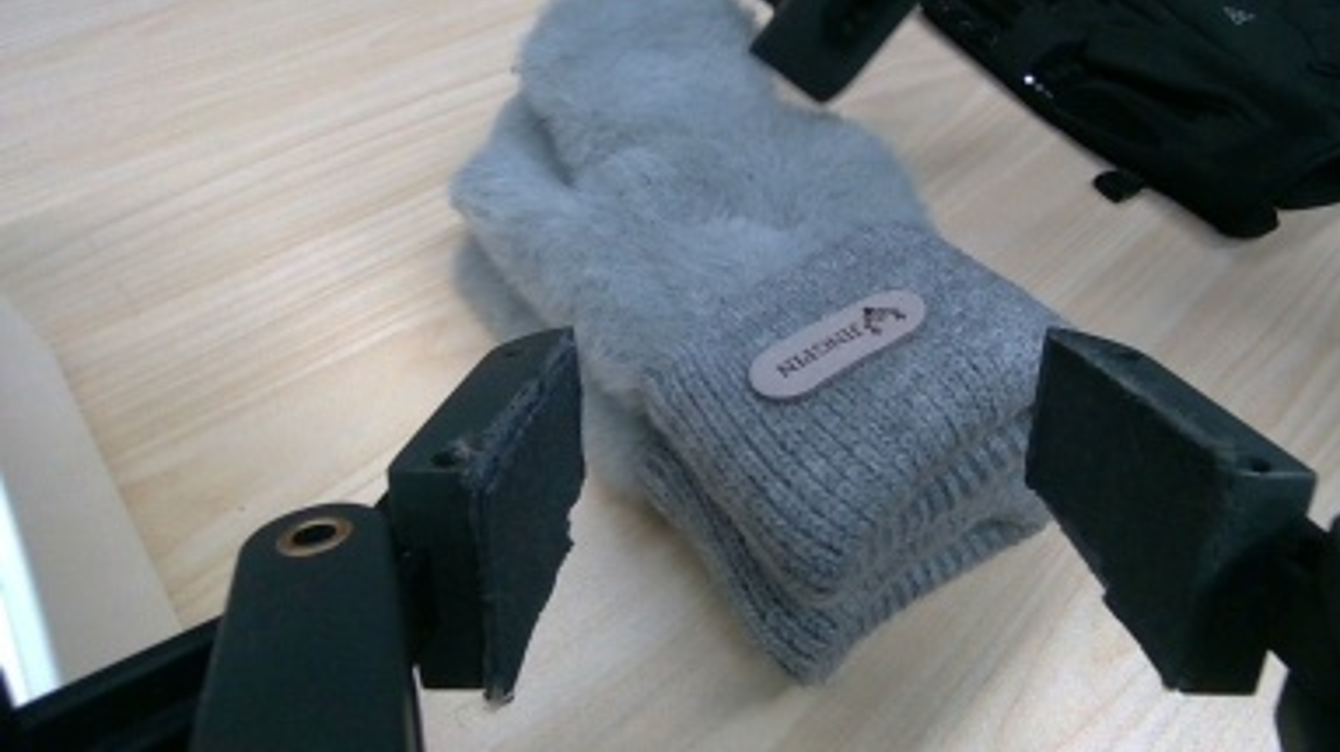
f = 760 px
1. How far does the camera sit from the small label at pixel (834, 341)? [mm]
156 mm
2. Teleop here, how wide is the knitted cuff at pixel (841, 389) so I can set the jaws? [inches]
3.0 in
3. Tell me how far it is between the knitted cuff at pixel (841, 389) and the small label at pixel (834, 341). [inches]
0.4 in
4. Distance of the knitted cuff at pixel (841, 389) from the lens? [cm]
15.0 cm
